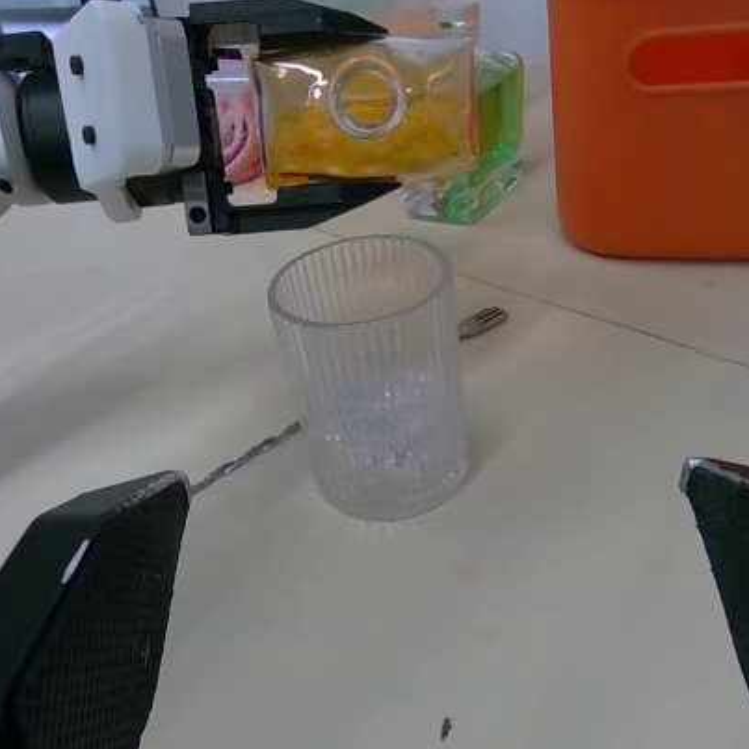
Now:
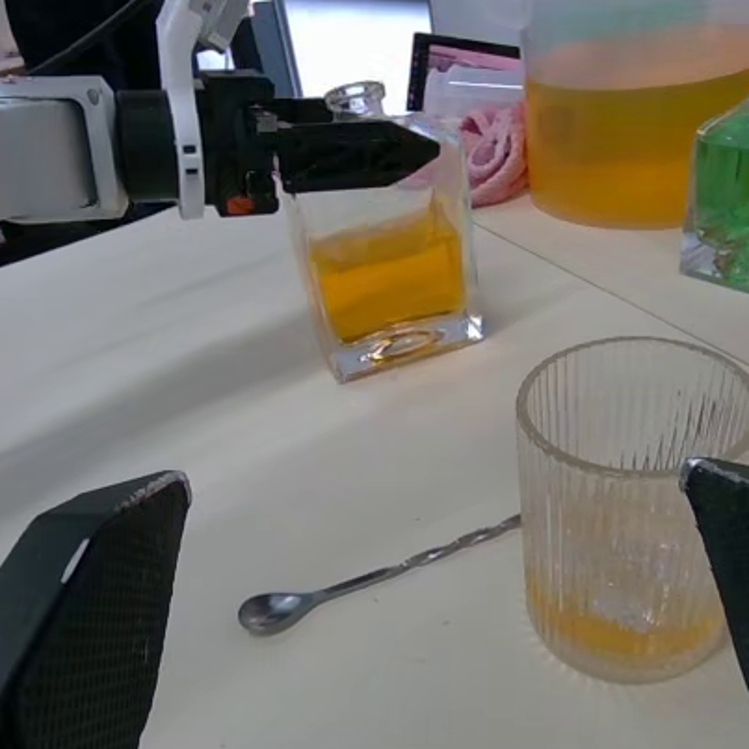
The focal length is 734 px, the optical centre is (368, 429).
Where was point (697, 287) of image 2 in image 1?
[423, 226]
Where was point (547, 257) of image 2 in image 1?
hidden
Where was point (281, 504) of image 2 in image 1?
[83, 458]
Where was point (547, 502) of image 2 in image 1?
[309, 373]
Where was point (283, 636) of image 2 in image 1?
hidden
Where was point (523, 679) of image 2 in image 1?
[324, 538]
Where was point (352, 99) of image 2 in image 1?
moved
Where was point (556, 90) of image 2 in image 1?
hidden
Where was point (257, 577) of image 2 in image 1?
hidden
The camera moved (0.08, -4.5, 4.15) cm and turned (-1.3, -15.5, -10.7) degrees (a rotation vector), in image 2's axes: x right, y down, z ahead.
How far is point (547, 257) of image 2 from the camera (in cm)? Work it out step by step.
In image 1: hidden, so can't triangulate
Depth: about 48.8 cm
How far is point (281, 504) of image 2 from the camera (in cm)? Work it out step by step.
In image 1: (83, 458)
Lens distortion: small
With the camera's turn undone = (83, 458) rotated by (1.3, 15.5, 10.7) degrees = (295, 408)
Parallax in y = 408 - 504 = -96 px
Pixels from centre = 408 - 429 = -21 px
Depth = (focal length * move down - pixels from centre * move ahead) / parallax = (734 * (-4.5) - (-21) * 4.15) / (-96) = (-3303 - (-87.15)) / (-96) = -3215.85 / (-96) = 33.5 cm
